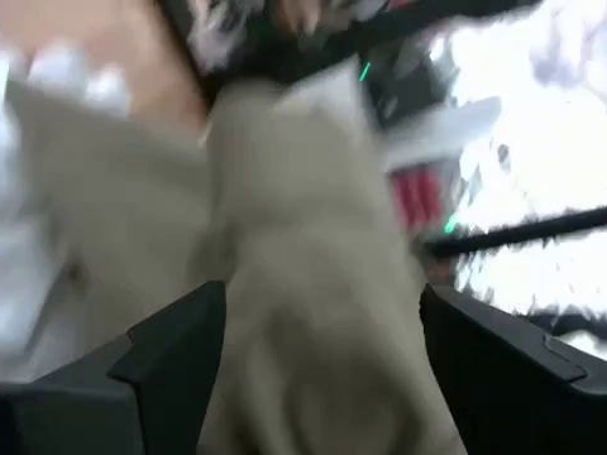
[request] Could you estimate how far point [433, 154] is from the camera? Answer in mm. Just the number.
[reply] 4717
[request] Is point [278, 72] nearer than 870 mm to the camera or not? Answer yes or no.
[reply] yes
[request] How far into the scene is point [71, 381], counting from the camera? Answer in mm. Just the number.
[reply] 57
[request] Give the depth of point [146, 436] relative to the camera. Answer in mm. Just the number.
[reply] 60
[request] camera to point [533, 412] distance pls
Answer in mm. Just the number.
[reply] 65
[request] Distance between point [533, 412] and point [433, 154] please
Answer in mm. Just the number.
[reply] 4943
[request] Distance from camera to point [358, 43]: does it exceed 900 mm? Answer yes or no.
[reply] no
